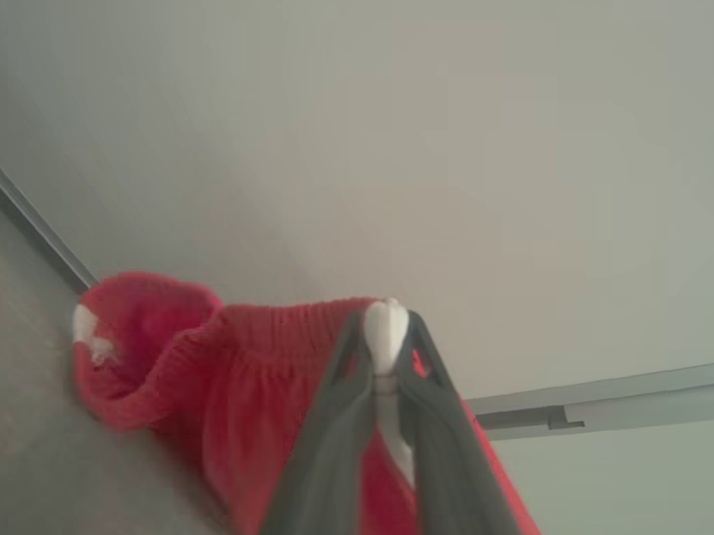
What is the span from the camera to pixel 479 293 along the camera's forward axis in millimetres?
365

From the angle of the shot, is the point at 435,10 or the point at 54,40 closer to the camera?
the point at 435,10

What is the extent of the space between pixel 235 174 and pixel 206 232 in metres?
0.070

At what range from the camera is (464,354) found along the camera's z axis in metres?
0.408

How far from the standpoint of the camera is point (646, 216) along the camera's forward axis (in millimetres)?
297

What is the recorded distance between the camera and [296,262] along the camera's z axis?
390 millimetres

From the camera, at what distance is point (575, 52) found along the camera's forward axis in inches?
10.05

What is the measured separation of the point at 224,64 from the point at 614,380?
438mm

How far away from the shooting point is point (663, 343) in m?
0.354

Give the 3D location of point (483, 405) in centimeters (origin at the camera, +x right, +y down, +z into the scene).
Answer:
(14.1, 15.5, 45.2)

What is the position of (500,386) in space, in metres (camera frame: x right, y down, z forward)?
(0.152, 0.127, 0.428)

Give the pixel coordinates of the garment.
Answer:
[229, 379]

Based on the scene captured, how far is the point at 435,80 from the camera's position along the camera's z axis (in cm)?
28.3

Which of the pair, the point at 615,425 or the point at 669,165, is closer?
the point at 669,165

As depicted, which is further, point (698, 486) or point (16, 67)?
point (698, 486)

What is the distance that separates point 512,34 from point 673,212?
0.173 m

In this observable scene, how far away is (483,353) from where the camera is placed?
403 millimetres

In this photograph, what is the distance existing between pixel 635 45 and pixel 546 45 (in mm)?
52
